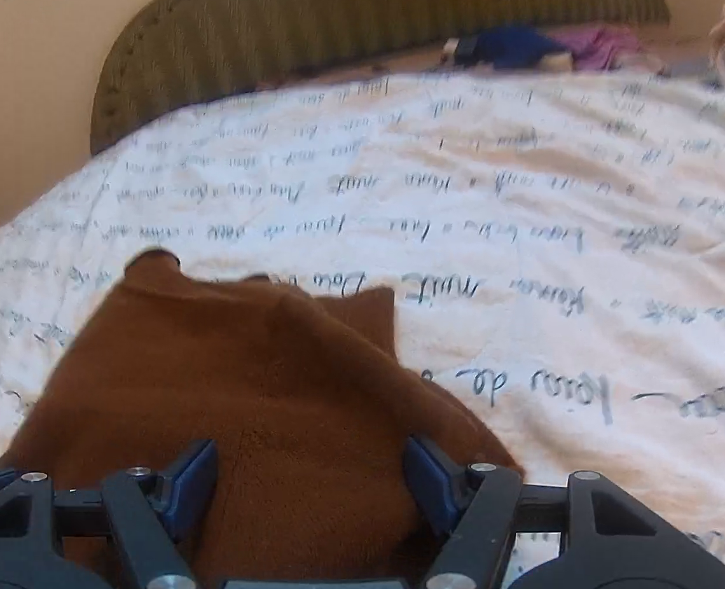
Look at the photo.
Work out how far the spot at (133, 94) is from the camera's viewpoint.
93.5 centimeters

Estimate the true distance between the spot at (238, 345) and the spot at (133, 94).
98.9 centimeters

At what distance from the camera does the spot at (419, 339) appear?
23.3 centimeters

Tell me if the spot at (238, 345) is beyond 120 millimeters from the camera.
yes

